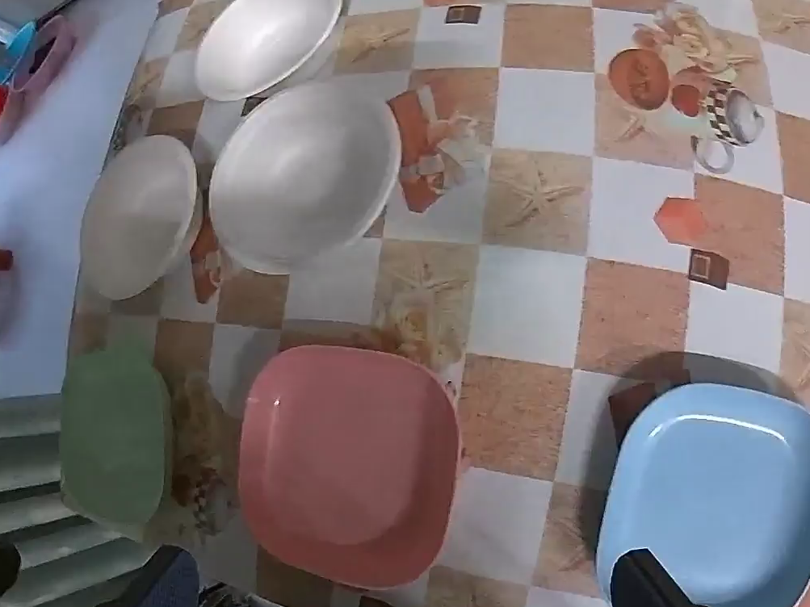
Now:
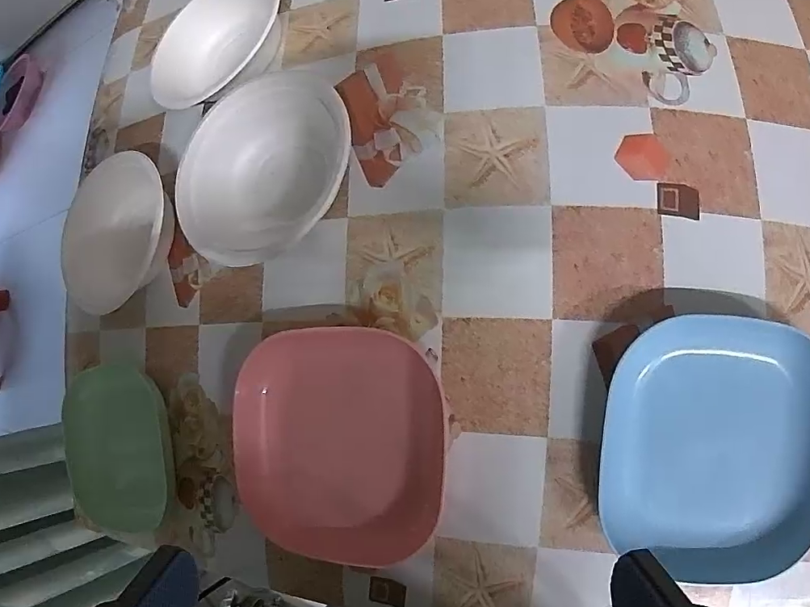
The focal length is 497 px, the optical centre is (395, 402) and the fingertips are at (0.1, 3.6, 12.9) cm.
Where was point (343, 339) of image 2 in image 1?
[364, 360]
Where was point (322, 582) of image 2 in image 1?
[310, 595]
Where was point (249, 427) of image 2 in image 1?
[257, 435]
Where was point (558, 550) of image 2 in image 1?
[549, 591]
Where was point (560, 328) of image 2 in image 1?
[579, 378]
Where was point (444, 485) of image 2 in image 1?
[450, 517]
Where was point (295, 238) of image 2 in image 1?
[325, 251]
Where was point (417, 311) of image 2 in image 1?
[442, 343]
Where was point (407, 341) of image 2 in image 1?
[428, 371]
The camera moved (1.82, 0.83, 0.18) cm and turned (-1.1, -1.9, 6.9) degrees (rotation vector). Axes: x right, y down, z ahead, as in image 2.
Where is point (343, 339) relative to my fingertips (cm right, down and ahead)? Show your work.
Same point in image 1: (364, 360)
Lens distortion: small
With the camera's turn undone = (364, 360) rotated by (1.1, 1.9, -6.9) degrees = (375, 354)
Disparity in x = 375 − 343 = 32 px
Pixels from centre = 375 − 395 = -20 px
Depth = (focal length × move right − pixels from centre × move ahead) ÷ disparity = (497 × 1.82 − (-20) × 0.18) ÷ 32 = (904.54 − (-3.6)) ÷ 32 = 908.14 ÷ 32 = 28.4 cm
Right of the camera = (x − centre x) × depth ÷ focal length = (343 − 395) × 28.4 ÷ 497 = -3.0 cm
Down from the camera = (y − centre y) × depth ÷ focal length = (339 − 402) × 28.4 ÷ 497 = -3.6 cm
Offset = (right, down, depth) − fingertips = (-3.0, -3.6, 28.4) − (0.1, 3.6, 12.9) = (-3.1, -7.2, 15.5) cm
Between the fingers? no
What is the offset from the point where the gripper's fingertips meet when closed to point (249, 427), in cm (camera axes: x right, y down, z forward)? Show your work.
Same point in image 1: (257, 435)
Lens distortion: small
With the camera's turn undone = (257, 435) rotated by (1.1, 1.9, -6.9) degrees = (279, 440)
Disparity in x = 279 − 249 = 30 px
Pixels from centre = 279 − 395 = -116 px
Depth = (focal length × move right − pixels from centre × move ahead) ÷ disparity = (497 × 1.82 − (-116) × 0.18) ÷ 30 = (904.54 − (-20.88)) ÷ 30 = 925.42 ÷ 30 = 30.8 cm
Right of the camera ≈ -9.4 cm
Down from the camera ≈ 1.6 cm
Offset = (right, down, depth) − fingertips = (-9.4, 1.6, 30.8) − (0.1, 3.6, 12.9) = (-9.5, -2.0, 17.9) cm
Between the fingers? no
